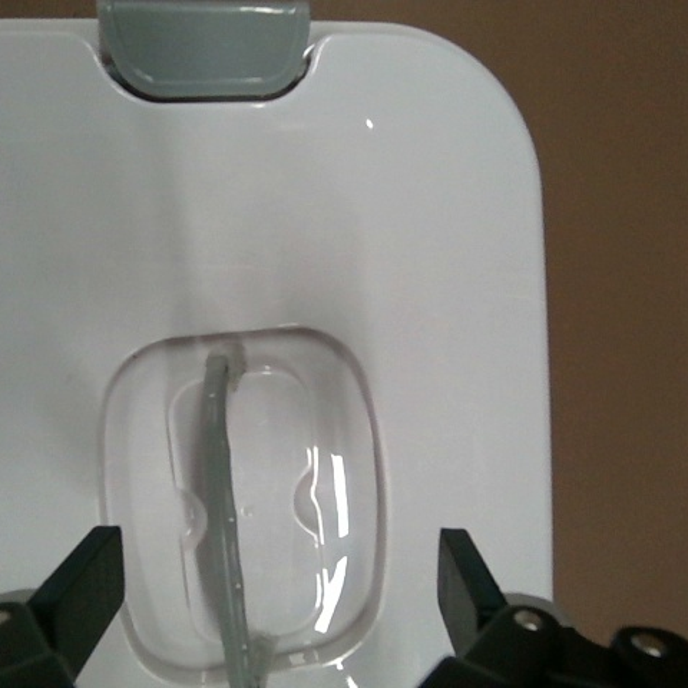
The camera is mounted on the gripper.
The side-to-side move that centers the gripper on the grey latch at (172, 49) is 33 mm left.
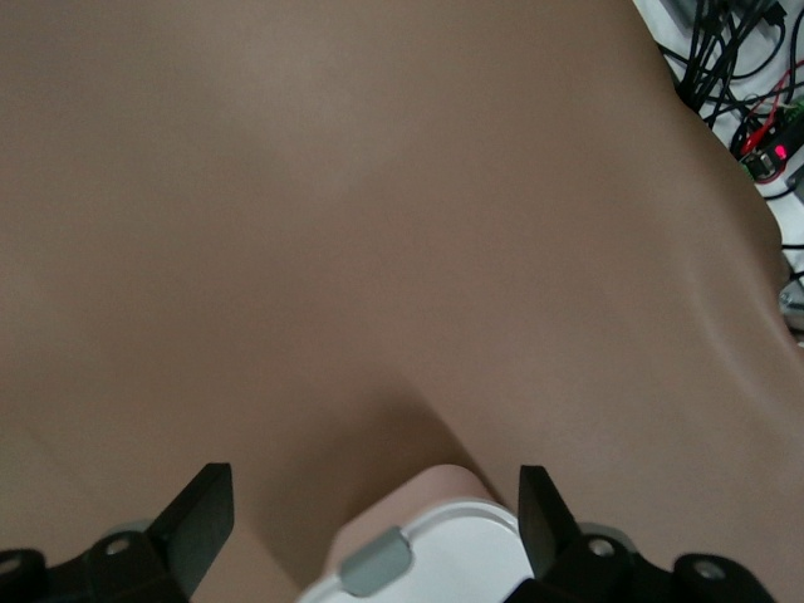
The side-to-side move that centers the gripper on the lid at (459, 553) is 55 mm right.
